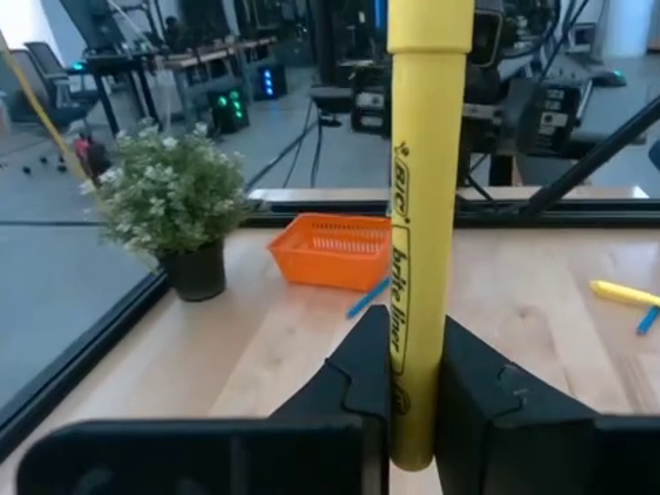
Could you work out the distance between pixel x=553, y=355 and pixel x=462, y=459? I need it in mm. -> The vector from pixel x=553, y=355 to pixel x=462, y=459 has a length of 422mm.
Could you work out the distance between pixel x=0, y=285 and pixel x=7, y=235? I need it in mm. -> The vector from pixel x=0, y=285 to pixel x=7, y=235 has a length of 809mm.
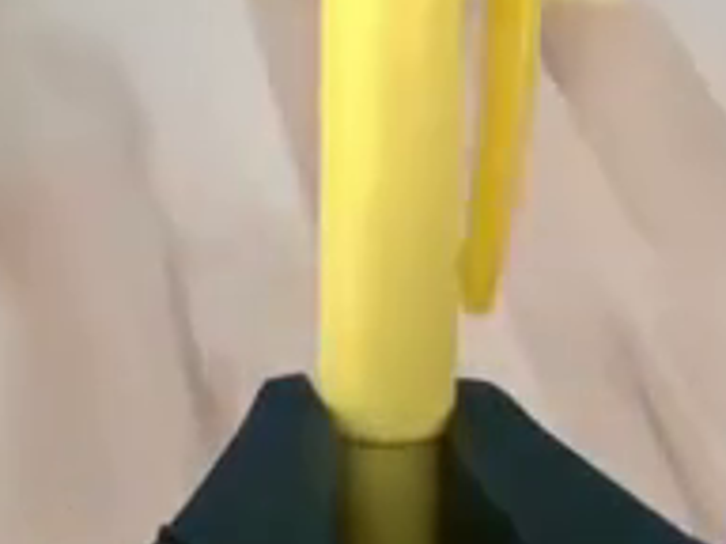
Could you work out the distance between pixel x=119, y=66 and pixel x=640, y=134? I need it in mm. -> The vector from pixel x=119, y=66 to pixel x=640, y=134 has a length of 189mm.
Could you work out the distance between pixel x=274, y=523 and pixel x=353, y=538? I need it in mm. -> The vector from pixel x=274, y=523 to pixel x=353, y=538 has a length of 18mm.
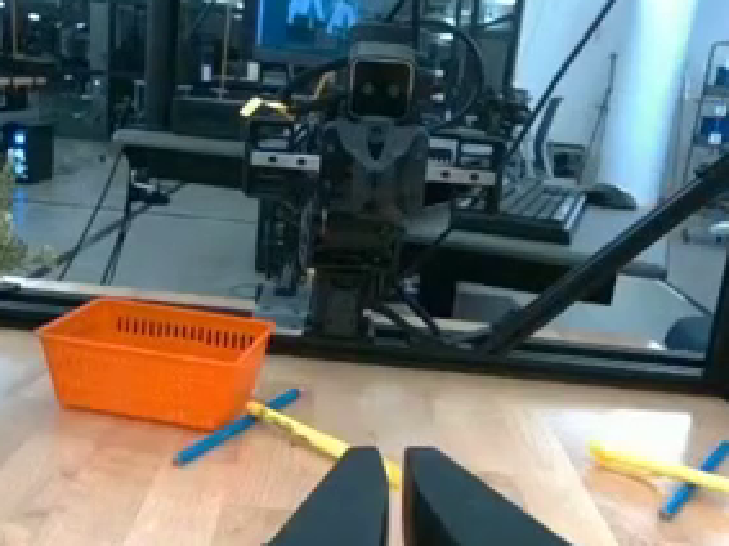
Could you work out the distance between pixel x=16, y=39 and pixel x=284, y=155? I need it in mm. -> The vector from pixel x=16, y=39 to pixel x=284, y=155 has a length of 4774mm.
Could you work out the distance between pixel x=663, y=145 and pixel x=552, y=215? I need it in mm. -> The vector from pixel x=663, y=145 to pixel x=552, y=215 has a length of 4117mm.
